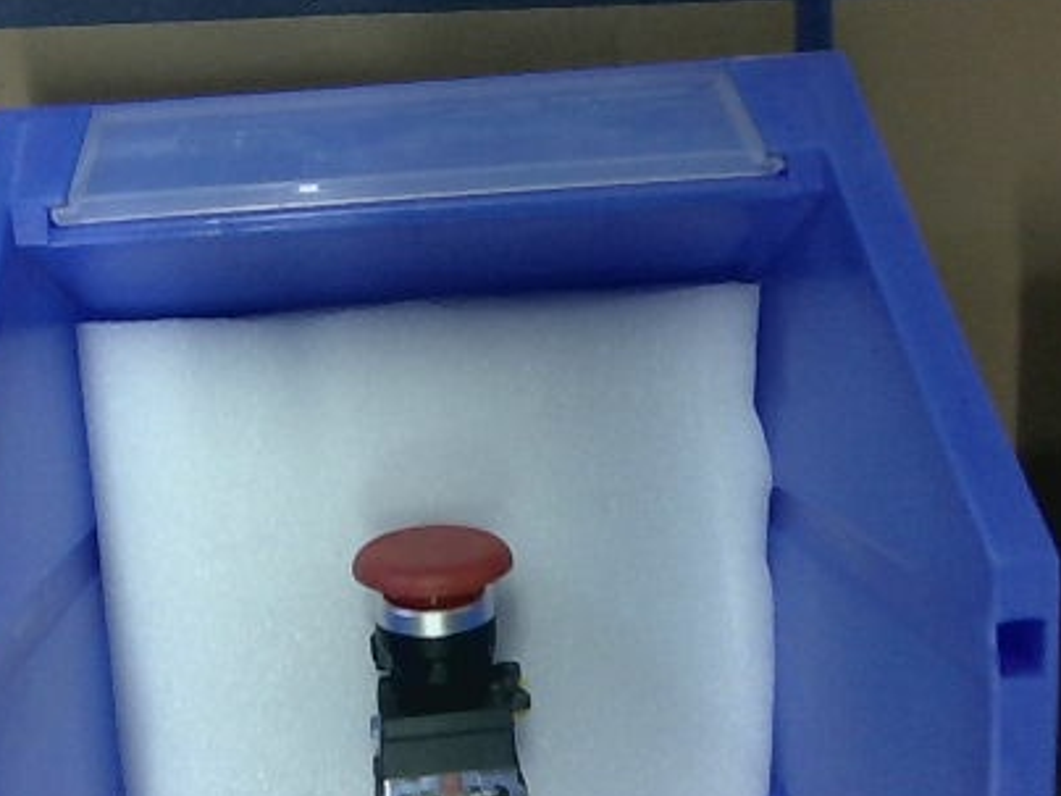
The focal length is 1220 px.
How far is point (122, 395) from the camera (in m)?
0.298
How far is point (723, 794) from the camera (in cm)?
32.0
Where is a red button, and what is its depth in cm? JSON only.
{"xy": [426, 566], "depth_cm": 27.7}
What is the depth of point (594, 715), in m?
0.315
